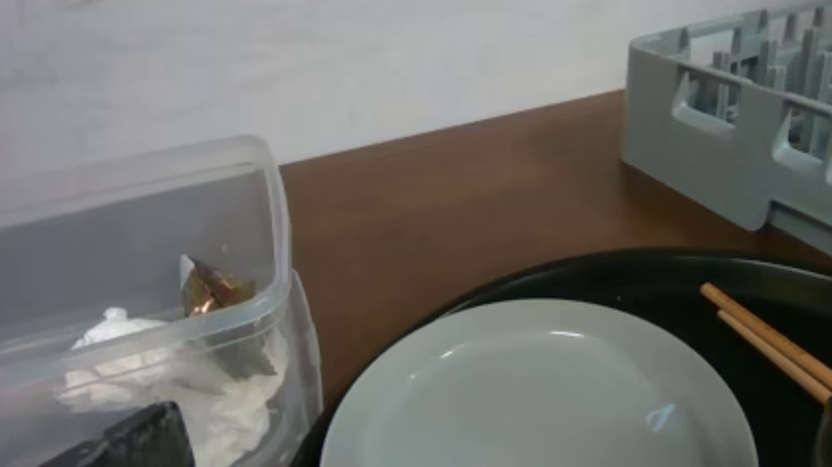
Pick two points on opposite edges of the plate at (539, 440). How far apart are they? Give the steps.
True span ≈ 18.7 cm
Edge pixels: (328, 431), (749, 431)
Apparent span = 749 - 328 = 421 px
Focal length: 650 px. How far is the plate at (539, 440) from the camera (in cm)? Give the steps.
Depth = focal length · true span / apparent span = 650 · 18.7 / 421 = 28.9 cm
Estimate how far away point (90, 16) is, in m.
0.498
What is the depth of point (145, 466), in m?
0.084
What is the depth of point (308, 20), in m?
0.566
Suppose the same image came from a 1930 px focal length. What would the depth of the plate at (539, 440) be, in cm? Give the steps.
Depth = focal length · true span / apparent span = 1930 · 18.7 / 421 = 85.7 cm
